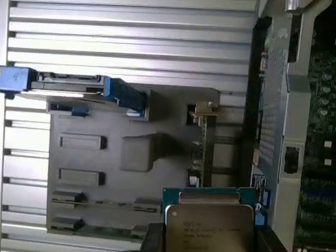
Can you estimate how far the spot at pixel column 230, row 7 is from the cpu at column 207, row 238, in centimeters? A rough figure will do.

34 centimeters

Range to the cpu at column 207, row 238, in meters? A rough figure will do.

0.14 meters

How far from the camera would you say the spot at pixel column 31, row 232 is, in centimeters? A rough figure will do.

45 centimeters

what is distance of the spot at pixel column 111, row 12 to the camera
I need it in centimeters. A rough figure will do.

43 centimeters

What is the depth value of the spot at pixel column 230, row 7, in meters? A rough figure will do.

0.40 meters

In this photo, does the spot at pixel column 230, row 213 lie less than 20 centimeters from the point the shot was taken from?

yes

